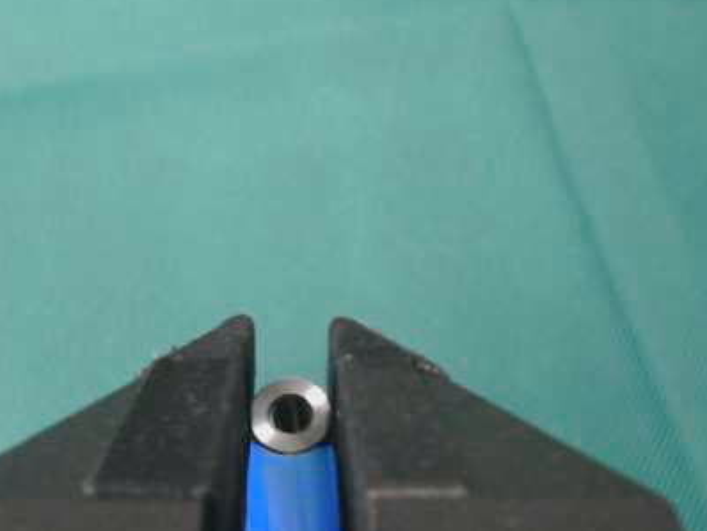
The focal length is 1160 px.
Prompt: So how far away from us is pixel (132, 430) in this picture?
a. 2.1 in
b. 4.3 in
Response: b

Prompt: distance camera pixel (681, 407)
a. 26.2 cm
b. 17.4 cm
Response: a

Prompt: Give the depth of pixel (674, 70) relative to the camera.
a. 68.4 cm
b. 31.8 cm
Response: b

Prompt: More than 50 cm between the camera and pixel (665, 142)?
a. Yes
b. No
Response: b

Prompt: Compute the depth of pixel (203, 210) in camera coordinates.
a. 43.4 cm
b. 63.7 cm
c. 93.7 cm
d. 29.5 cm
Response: d

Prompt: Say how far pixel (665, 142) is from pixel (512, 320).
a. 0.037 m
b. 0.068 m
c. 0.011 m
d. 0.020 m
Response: b

